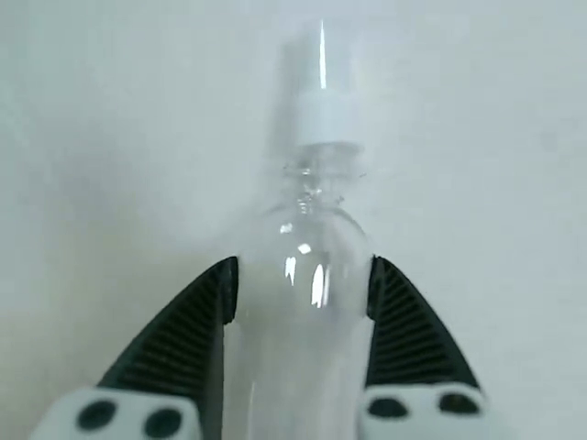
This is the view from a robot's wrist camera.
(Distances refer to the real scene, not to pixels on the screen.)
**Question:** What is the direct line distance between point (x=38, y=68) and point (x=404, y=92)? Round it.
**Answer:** 0.14 metres

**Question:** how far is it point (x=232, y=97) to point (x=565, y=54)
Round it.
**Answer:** 0.11 metres

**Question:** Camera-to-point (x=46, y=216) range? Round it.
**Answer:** 0.16 metres

